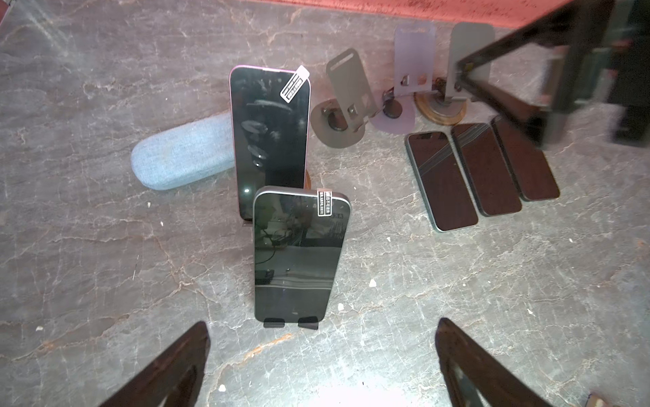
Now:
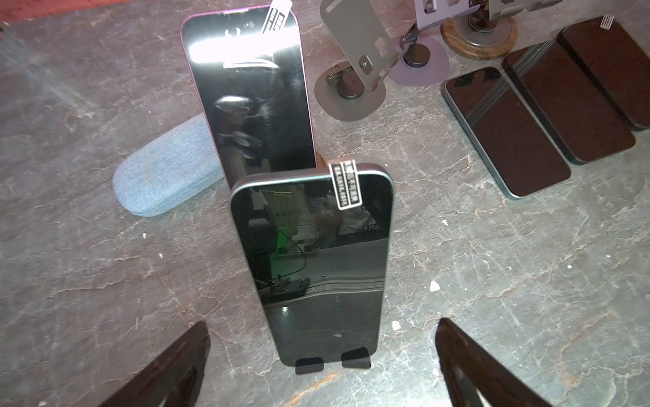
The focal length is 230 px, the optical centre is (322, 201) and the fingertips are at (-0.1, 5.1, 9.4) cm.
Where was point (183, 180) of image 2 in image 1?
[193, 166]
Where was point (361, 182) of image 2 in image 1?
[333, 203]
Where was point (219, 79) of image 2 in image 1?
[249, 109]
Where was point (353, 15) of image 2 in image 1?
[349, 76]
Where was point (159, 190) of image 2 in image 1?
[172, 170]
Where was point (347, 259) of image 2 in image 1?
[308, 257]
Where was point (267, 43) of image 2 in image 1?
[288, 94]
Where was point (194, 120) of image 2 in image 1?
[210, 120]
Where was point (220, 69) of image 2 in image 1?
[252, 102]
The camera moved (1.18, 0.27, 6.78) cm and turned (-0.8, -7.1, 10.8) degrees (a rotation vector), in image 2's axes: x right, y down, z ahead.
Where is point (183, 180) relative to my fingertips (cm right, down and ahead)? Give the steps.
In image 1: (193, 166)
Lens distortion: small
Without the rotation = (193, 166) rotated by (0.8, 7.1, -10.8) degrees = (224, 186)
Parallax in x = 224 − 183 = 41 px
Pixels from centre = 224 − 322 = -98 px
Depth = (focal length × move right − pixels from centre × move ahead) / parallax = (230 × 1.18 − (-98) × 6.78) / 41 = (271.4 − (-664.44)) / 41 = 935.84 / 41 = 22.8 cm
Right of the camera = (x − centre x) × depth / focal length = (183 − 322) × 22.8 / 230 = -13.8 cm
Down from the camera = (y − centre y) × depth / focal length = (180 − 201) × 22.8 / 230 = -2.1 cm
Offset = (right, down, depth) − fingertips = (-13.8, -2.1, 22.8) − (-0.1, 5.1, 9.4) = (-13.7, -7.2, 13.4) cm
Between the fingers? no
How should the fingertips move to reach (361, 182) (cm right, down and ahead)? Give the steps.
In image 1: (333, 203)
Lens distortion: small, but non-square pixels can throw off triangulation
Depth by eye ≈ 9.3 cm
Right of the camera = (x − centre x) × depth / focal length = (361 − 322) × 9.3 / 230 = 1.6 cm
Down from the camera = (y − centre y) × depth / focal length = (182 − 201) × 9.3 / 230 = -0.8 cm
Offset = (right, down, depth) − fingertips = (1.6, -0.8, 9.3) − (-0.1, 5.1, 9.4) = (1.7, -5.9, -0.1) cm
Between the fingers? no
